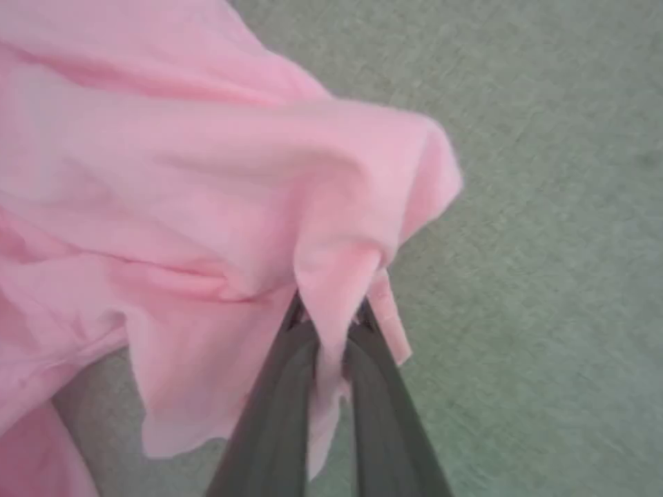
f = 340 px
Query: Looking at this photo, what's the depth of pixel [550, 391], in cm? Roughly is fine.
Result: Depth: 11 centimeters.
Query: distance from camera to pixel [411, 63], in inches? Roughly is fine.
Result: Looks like 5 inches.
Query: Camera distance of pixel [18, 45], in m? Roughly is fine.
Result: It's about 0.12 meters away.
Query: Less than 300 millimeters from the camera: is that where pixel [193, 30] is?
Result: yes
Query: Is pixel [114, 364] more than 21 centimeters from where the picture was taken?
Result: no
